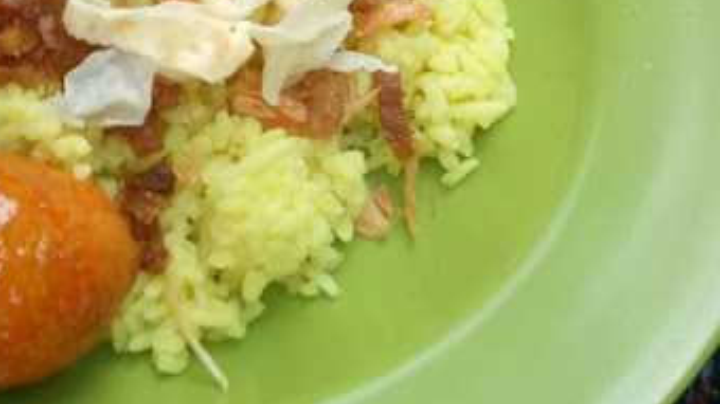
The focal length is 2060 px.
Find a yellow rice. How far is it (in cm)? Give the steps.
Position in the image: (278, 172)
Endpoints: (113, 331), (500, 7)
Span in pixels = √((500 − 113)² + (331 − 7)²) = 505 px
True span ≈ 9.4 cm
Distance = focal length × true span ÷ span in pixels = 2060 × 9.4 ÷ 505 = 38.3 cm
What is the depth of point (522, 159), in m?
0.378
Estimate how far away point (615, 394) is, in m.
0.332
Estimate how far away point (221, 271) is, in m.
0.376
